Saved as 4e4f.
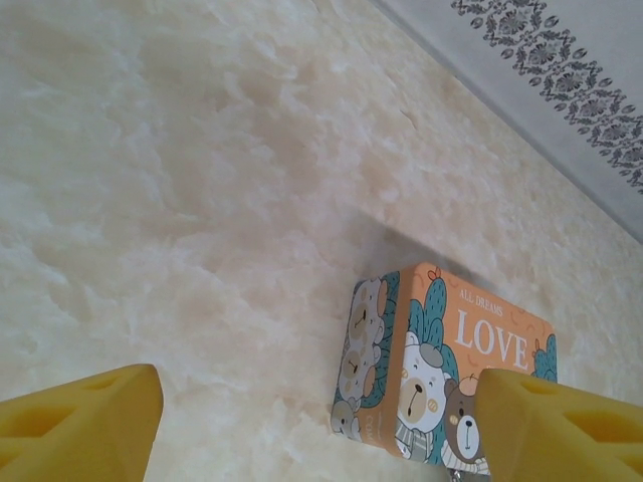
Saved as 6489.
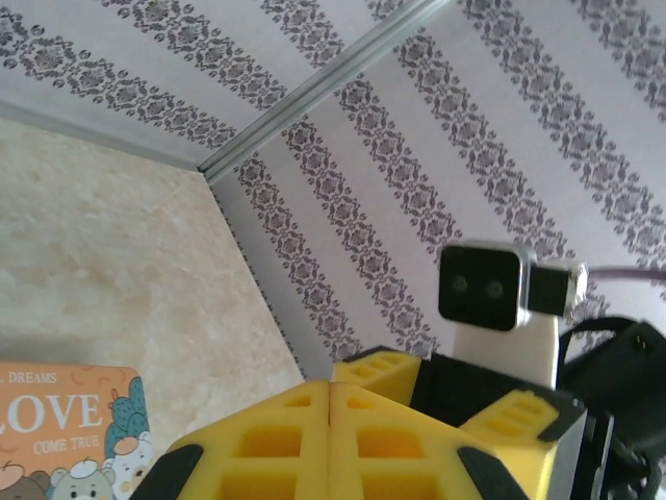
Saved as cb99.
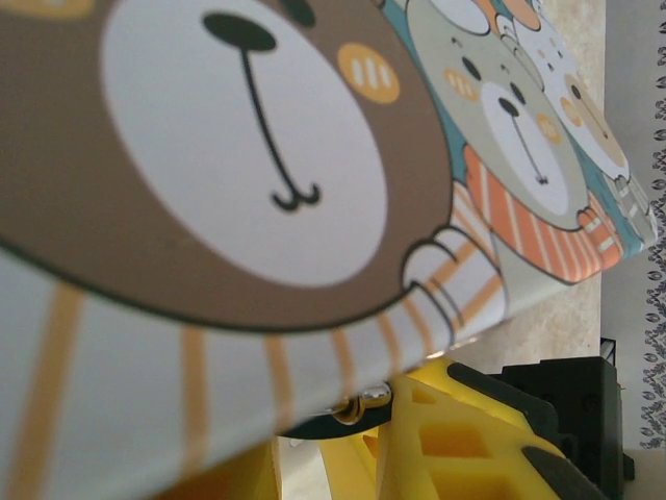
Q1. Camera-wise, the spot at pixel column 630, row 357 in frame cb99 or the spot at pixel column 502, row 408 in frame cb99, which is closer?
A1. The spot at pixel column 502, row 408 in frame cb99

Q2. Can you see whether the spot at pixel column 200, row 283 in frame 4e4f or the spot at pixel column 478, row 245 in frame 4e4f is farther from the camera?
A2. The spot at pixel column 478, row 245 in frame 4e4f

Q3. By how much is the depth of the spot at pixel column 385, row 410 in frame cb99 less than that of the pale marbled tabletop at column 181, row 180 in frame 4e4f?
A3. 20.0 cm

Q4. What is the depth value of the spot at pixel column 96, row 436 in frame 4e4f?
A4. 6.9 cm

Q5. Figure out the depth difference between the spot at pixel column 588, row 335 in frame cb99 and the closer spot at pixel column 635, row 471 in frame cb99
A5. 35.7 cm

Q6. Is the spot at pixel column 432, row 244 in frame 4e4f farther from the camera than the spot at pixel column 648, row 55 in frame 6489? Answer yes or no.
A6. No

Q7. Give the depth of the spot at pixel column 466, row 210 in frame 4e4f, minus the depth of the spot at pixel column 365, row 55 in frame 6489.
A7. -32.7 cm

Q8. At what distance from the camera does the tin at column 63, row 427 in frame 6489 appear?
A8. 29.2 cm

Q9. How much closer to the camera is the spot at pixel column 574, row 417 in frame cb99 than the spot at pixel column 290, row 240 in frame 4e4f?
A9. 17.4 cm

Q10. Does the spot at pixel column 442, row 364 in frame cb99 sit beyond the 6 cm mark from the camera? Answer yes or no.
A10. Yes

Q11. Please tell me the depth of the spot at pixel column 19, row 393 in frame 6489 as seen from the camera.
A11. 27.9 cm

